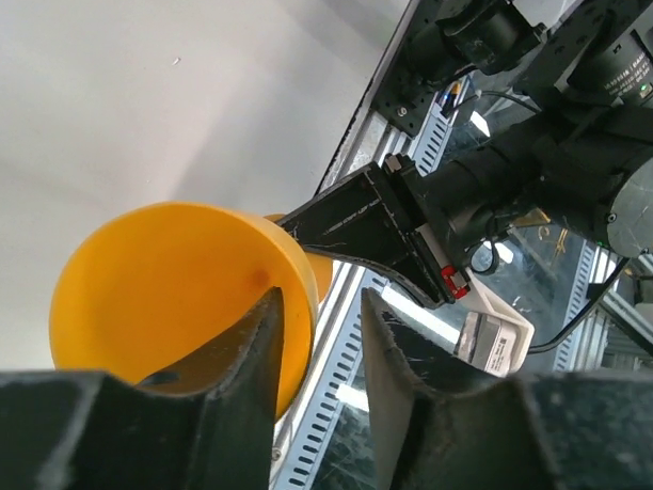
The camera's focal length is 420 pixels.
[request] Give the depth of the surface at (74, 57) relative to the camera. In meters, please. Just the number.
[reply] 0.335
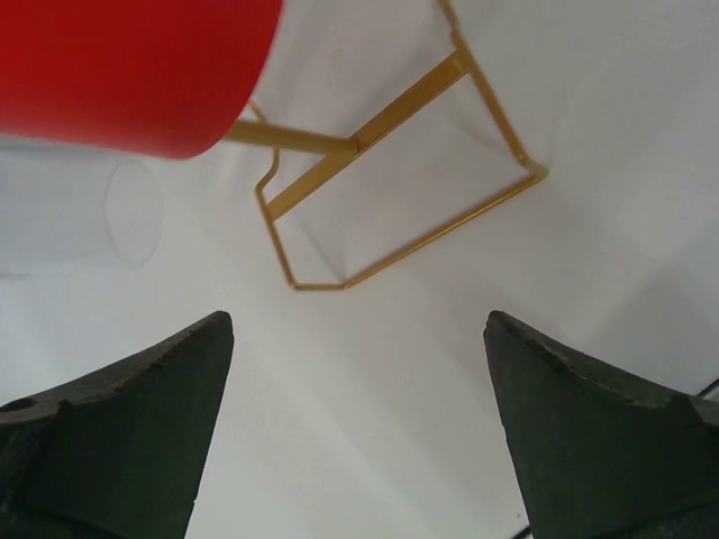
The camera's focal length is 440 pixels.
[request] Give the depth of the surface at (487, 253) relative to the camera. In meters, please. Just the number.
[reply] 0.245
